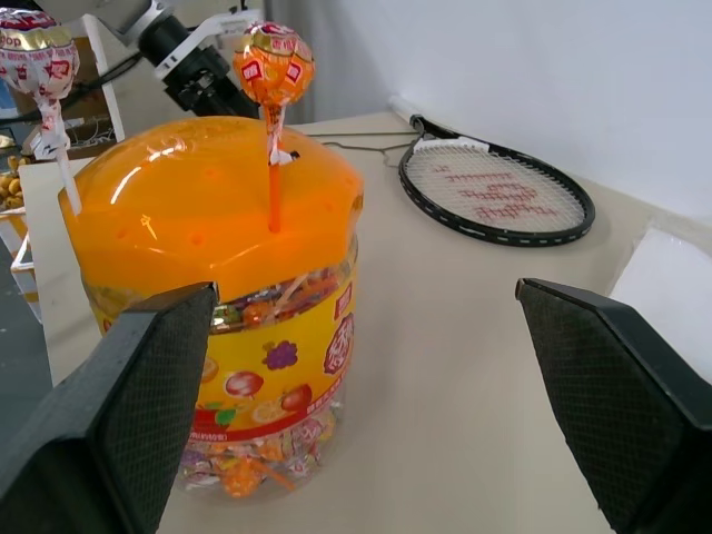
(1) depth from camera for the surface at (264,46)
Solution: 13.6 centimeters
(2) Compare the surface at (170,388) with the surface at (170,227): which one is closer to the camera?
Solution: The surface at (170,388)
(3) Quick one: depth of the surface at (206,458)?
Solution: 25.1 centimeters
